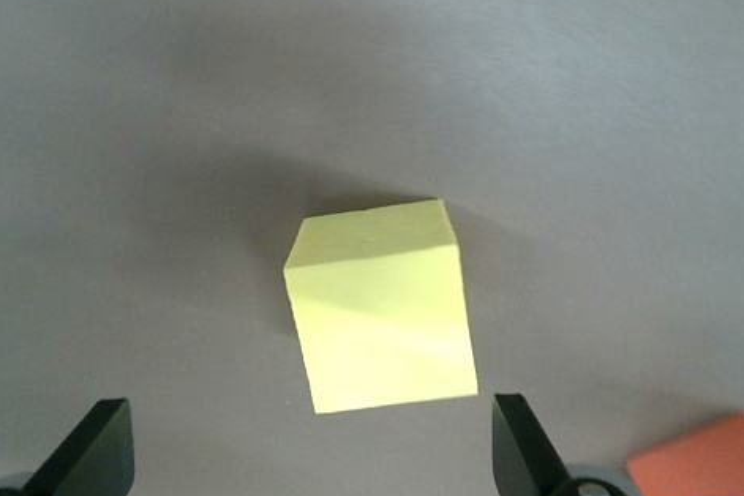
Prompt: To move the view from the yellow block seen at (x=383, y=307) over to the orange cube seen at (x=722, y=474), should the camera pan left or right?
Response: Right

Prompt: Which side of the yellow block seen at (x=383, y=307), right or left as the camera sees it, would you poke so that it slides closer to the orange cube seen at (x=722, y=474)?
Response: Left

